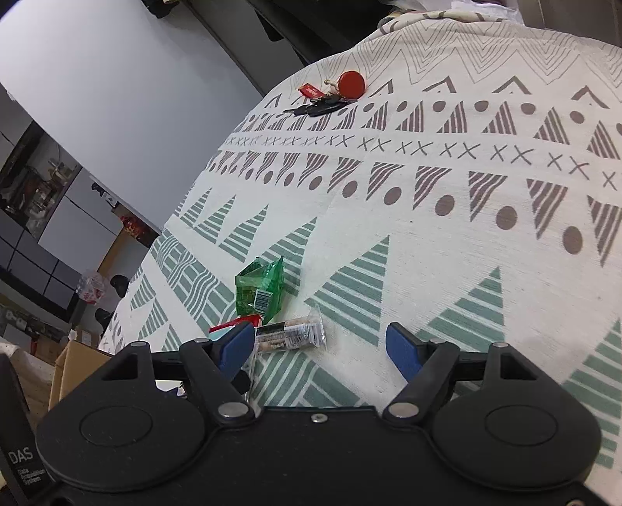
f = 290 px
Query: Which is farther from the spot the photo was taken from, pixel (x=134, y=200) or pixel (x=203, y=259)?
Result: pixel (x=134, y=200)
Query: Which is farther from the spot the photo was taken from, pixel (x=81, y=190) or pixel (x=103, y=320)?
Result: pixel (x=81, y=190)
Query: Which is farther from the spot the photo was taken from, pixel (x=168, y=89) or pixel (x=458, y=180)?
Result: pixel (x=168, y=89)
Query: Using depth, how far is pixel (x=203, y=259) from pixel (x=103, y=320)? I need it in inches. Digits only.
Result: 67.6
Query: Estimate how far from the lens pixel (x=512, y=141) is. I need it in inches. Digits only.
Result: 6.9
